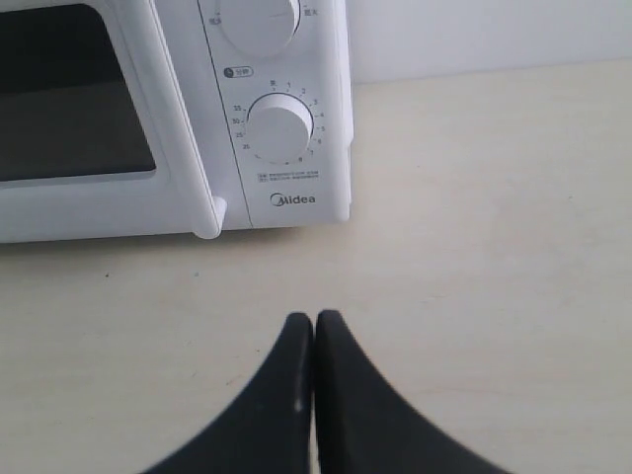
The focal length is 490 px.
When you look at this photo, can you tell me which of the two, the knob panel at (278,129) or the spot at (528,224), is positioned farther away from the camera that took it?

the spot at (528,224)

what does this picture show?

a gripper's dark fingers pointing over a light tabletop toward a white microwave with dials.

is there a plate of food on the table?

no, there isn't one

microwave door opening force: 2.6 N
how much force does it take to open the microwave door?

2.6 N

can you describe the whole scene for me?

a white midea microwave with two round dials sits at the back left of a pale wood-look surface, with a white wall behind it. the rest of the surface is mostly bare. the dark pointed tips of a gripper poke in from the bottom of the frame.

